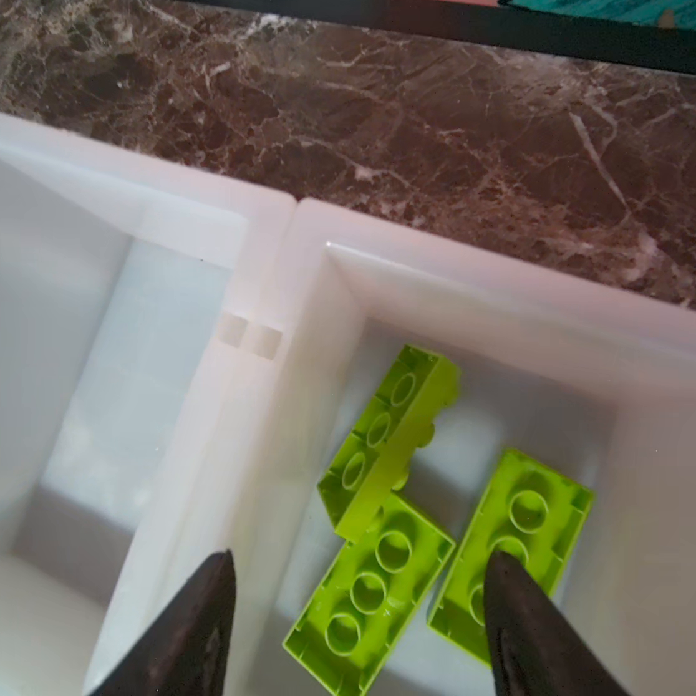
If I want the fingers aimed exactly at the lime green brick at 382,575, how do I shift them without going forward? In inches, please. Answer in JSON. Use signs: + is left and up.
Answer:
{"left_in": -0.3, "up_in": -1.8}
From where this photo was taken, how far away is the lime green brick at 382,575? In inches, please. Answer in JSON.
Answer:
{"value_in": 5.7}
